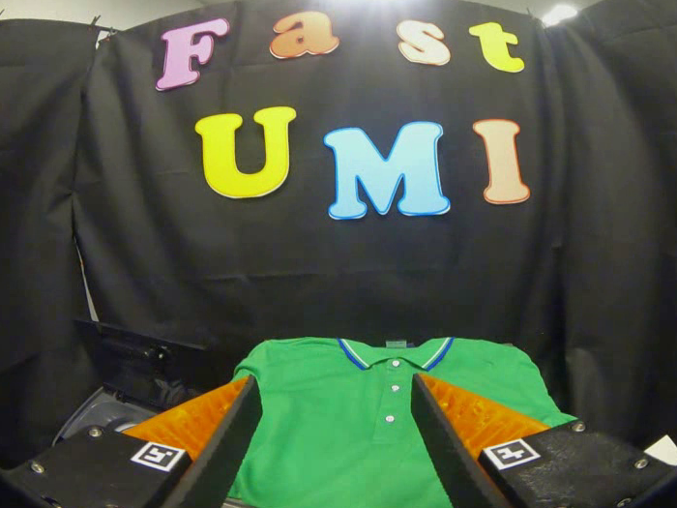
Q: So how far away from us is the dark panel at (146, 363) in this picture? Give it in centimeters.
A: 46.3 centimeters.
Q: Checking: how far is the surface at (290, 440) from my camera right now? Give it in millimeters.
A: 251 millimeters.
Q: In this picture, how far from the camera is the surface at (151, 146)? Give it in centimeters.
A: 87.1 centimeters.
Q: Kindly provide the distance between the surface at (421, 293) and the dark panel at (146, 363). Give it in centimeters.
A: 76.6 centimeters.
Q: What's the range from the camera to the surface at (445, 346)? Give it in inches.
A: 15.0 inches.
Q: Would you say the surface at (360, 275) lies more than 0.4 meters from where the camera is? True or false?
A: True.
